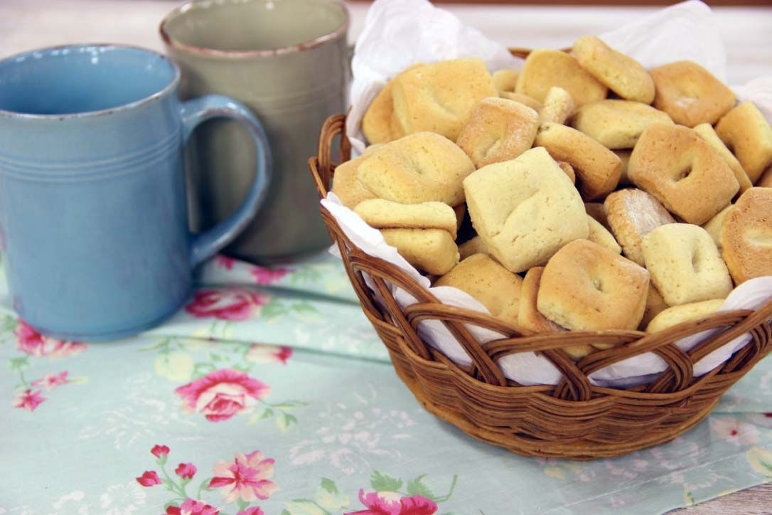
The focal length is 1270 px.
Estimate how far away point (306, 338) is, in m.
0.510
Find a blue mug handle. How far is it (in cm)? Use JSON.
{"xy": [261, 171], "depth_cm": 53.2}
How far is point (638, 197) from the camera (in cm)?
45.7
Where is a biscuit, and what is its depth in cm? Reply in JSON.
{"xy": [524, 209], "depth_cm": 43.4}
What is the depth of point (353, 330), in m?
0.515
